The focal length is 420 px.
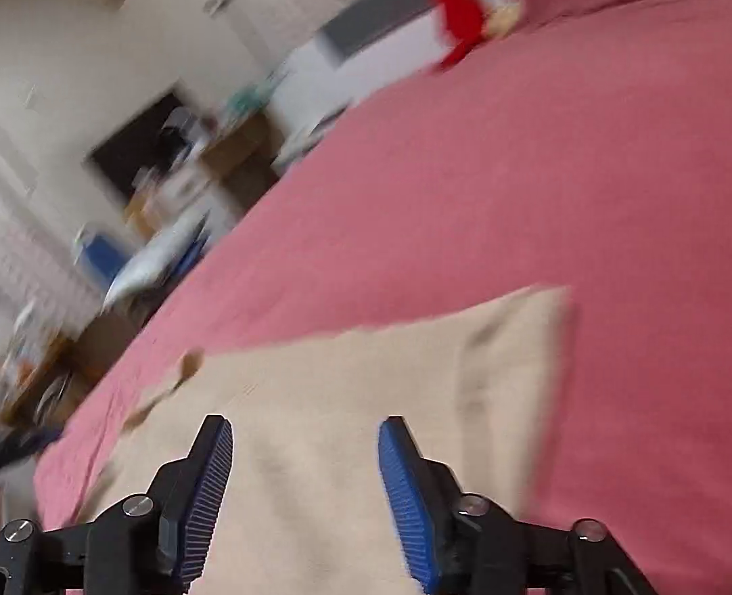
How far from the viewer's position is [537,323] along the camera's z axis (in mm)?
276

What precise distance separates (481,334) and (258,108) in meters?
2.44

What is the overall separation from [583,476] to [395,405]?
14.8cm

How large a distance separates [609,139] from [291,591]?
523 millimetres

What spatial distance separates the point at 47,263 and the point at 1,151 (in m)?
0.77

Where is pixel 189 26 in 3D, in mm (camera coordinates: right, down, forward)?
(-1053, -1778, 2099)

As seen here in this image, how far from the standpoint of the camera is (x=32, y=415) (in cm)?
128.6

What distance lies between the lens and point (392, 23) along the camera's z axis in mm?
1619

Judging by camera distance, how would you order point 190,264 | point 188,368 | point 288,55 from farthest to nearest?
1. point 288,55
2. point 190,264
3. point 188,368

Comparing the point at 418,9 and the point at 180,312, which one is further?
the point at 418,9

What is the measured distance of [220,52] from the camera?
218.4cm

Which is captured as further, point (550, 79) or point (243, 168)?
point (243, 168)

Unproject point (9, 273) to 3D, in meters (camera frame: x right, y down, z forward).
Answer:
(-1.624, -0.139, 1.397)

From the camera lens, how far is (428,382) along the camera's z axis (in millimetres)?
294

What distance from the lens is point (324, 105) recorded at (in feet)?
6.95

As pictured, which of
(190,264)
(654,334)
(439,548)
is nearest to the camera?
(439,548)

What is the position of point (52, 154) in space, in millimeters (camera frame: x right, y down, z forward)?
(-1697, -836, 1732)

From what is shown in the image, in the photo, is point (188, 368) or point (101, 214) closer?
point (188, 368)

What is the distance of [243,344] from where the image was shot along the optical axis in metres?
0.53

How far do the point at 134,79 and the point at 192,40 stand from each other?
45.6cm

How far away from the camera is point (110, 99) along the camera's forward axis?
198.8cm

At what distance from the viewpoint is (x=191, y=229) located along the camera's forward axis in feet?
5.09

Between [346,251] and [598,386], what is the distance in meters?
0.40
